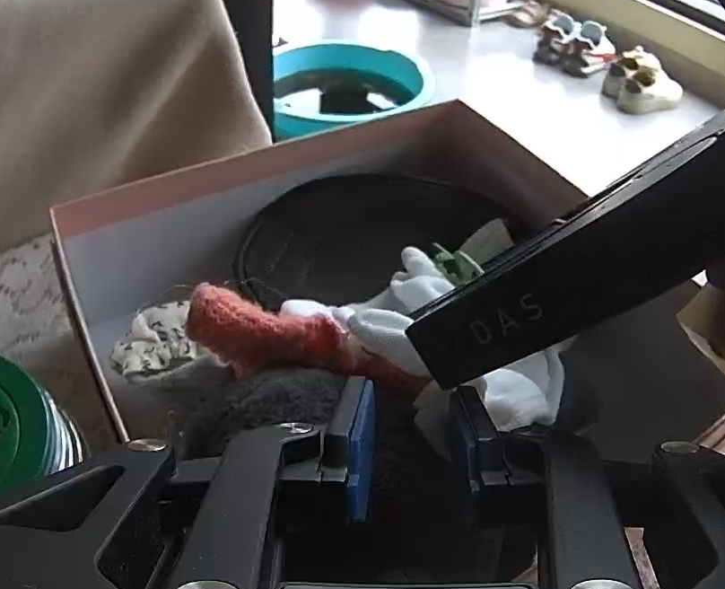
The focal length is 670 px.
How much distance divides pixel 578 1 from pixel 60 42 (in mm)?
2089

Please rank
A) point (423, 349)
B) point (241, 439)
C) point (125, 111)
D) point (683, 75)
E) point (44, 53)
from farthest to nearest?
point (683, 75), point (125, 111), point (44, 53), point (423, 349), point (241, 439)

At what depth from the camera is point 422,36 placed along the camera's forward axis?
1.931 metres

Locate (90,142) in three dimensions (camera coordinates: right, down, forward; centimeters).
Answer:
(-13.3, -7.2, 30.3)

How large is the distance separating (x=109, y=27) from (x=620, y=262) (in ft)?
0.831

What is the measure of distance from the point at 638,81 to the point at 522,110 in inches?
14.43

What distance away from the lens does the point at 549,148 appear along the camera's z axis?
4.920 ft

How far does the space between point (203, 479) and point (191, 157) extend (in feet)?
0.864

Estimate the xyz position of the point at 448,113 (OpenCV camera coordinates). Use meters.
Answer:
(0.040, -0.086, 0.310)

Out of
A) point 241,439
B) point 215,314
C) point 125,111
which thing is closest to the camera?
point 241,439

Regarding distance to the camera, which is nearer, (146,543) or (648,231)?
(146,543)

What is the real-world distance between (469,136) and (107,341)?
7.48 inches

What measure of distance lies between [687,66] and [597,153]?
62.3 centimetres

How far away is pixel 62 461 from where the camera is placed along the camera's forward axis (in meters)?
0.153

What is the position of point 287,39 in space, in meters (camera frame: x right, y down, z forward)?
(-0.230, -0.754, 1.891)

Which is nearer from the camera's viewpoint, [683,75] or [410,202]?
[410,202]

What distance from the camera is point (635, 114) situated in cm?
165.7

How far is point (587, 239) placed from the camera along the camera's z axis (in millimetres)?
126

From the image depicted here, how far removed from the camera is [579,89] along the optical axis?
5.720 feet

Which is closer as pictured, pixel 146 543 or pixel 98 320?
pixel 146 543

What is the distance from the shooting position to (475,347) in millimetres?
153

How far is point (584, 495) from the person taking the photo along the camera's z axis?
0.269ft

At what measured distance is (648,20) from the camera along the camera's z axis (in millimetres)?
1817
